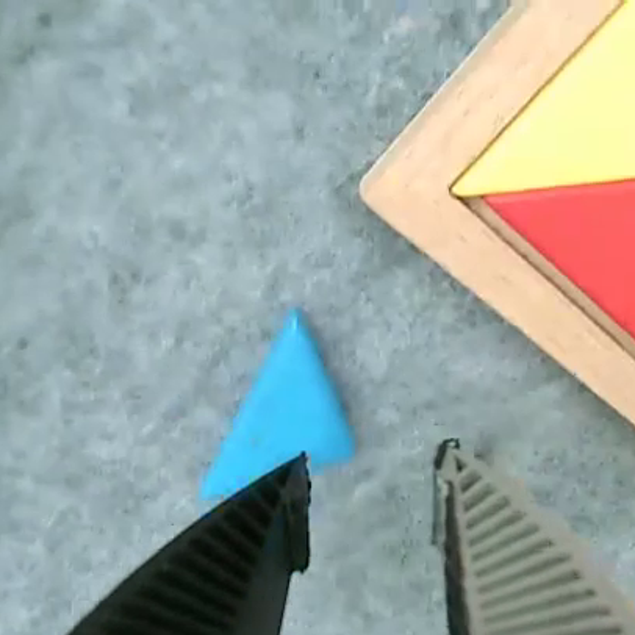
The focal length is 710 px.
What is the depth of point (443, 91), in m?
0.11
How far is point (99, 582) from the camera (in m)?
0.17
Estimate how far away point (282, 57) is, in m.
0.11
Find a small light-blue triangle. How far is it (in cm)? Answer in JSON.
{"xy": [285, 415], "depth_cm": 14.5}
